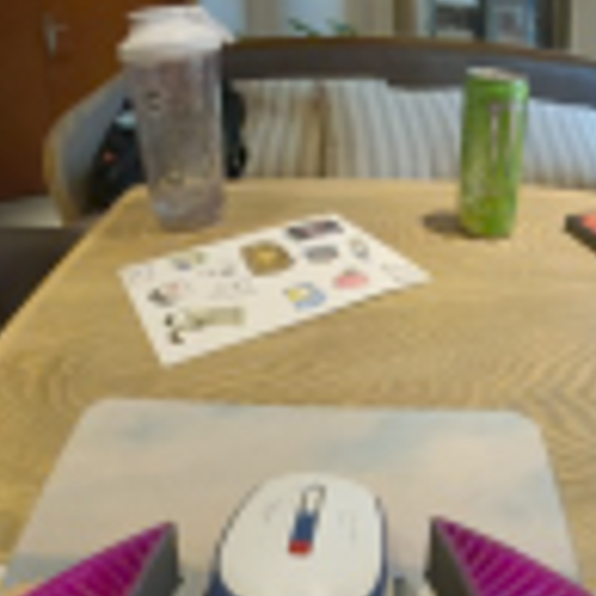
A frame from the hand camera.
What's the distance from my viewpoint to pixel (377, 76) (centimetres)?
143.4
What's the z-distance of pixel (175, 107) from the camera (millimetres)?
457
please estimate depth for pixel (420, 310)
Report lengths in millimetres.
383
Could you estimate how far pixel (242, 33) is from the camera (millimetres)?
2701
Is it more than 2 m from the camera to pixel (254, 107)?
No
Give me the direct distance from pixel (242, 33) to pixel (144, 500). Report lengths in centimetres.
291.7
